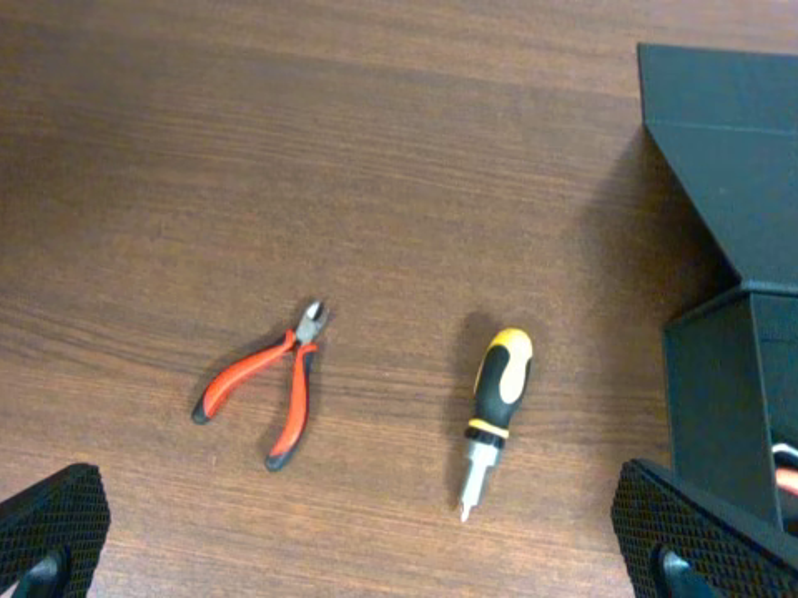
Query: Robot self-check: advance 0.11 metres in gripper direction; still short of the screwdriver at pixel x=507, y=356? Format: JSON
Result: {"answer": true}
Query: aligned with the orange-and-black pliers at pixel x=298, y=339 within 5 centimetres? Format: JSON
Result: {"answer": false}
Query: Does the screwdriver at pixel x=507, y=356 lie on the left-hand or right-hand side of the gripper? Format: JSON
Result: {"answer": "right"}
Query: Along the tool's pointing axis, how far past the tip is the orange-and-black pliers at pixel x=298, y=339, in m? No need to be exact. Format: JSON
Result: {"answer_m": 0.23}
